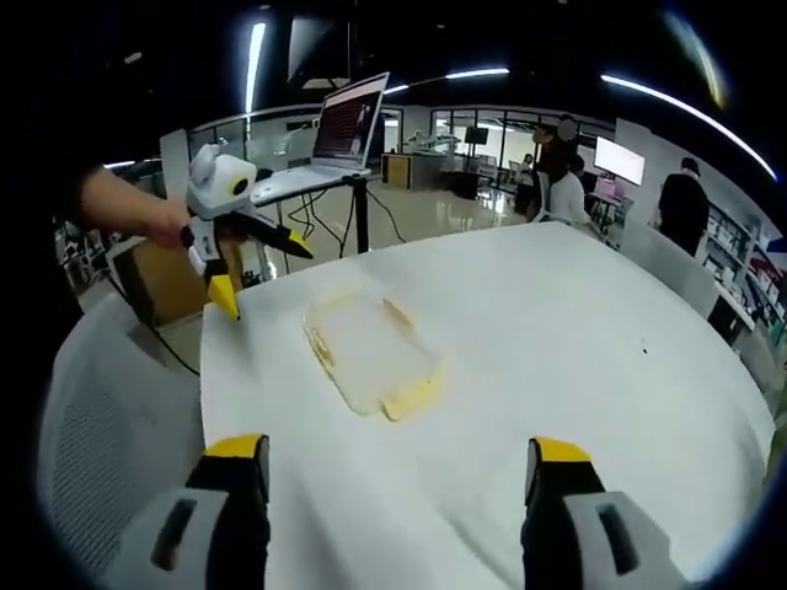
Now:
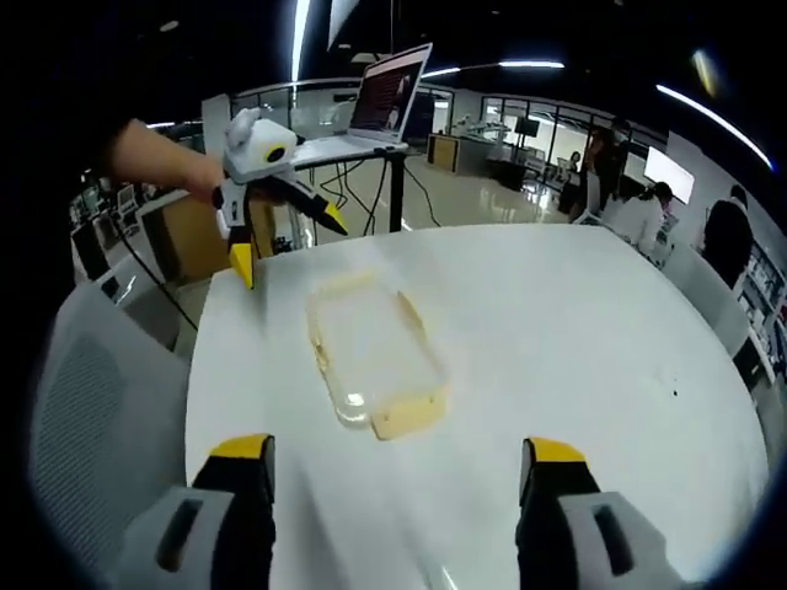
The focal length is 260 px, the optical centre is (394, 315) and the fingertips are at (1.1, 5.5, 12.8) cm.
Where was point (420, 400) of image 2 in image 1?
[420, 384]
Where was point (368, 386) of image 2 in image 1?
[371, 380]
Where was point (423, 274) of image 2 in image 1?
[404, 283]
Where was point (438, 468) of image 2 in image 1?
[445, 438]
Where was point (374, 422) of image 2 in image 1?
[385, 406]
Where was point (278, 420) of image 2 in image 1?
[295, 420]
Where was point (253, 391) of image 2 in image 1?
[266, 399]
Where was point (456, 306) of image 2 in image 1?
[437, 307]
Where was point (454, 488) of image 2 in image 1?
[462, 453]
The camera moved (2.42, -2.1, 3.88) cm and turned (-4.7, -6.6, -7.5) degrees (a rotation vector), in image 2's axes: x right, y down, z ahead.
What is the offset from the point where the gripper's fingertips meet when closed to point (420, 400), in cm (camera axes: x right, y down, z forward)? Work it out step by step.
In image 1: (420, 384)
Lens distortion: small
Corrected for the turn = (420, 384) rotated by (4.7, 6.6, 7.5) degrees = (442, 367)
Shift in y = 367 − 400 = -33 px
Pixels from centre = 367 − 315 = 52 px
Depth = (focal length × move down − pixels from centre × move ahead) ÷ shift = (260 × (-2.1) − 52 × 3.88) ÷ (-33) = (-546 − 201.76) ÷ (-33) = -747.76 ÷ (-33) = 22.7 cm
Right of the camera ≈ 2.4 cm
Down from the camera ≈ 7.7 cm
Offset = (right, down, depth) − fingertips = (2.4, 7.7, 22.7) − (1.1, 5.5, 12.8) = (1.3, 2.2, 9.9) cm
Is that point where the fingertips would close? no
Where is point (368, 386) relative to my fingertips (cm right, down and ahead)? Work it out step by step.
In image 1: (371, 380)
Lens distortion: small
Corrected for the turn = (371, 380) rotated by (4.7, 6.6, 7.5) degrees = (394, 356)
Shift in y = 356 − 386 = -30 px
Pixels from centre = 356 − 315 = 41 px
Depth = (focal length × move down − pixels from centre × move ahead) ÷ shift = (260 × (-2.1) − 41 × 3.88) ÷ (-30) = (-546 − 159.08) ÷ (-30) = -705.08 ÷ (-30) = 23.5 cm
Right of the camera ≈ -2.5 cm
Down from the camera ≈ 6.6 cm
Offset = (right, down, depth) − fingertips = (-2.5, 6.6, 23.5) − (1.1, 5.5, 12.8) = (-3.6, 1.1, 10.7) cm
Is that point where the fingertips would close? no
